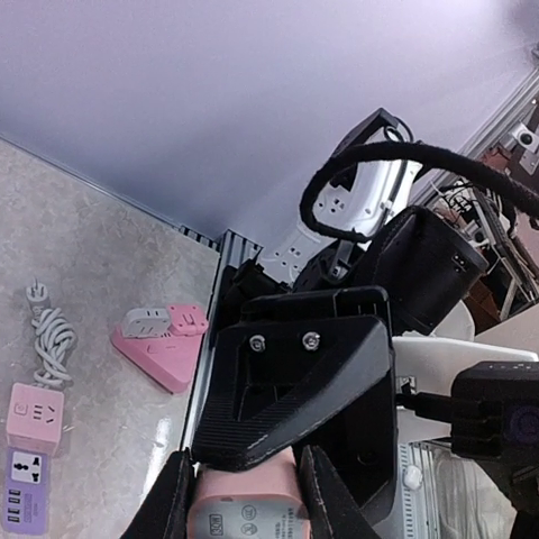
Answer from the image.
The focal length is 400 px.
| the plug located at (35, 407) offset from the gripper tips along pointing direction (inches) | 8.0 |
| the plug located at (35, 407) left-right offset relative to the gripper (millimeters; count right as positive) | -217 |
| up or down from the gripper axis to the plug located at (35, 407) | down |
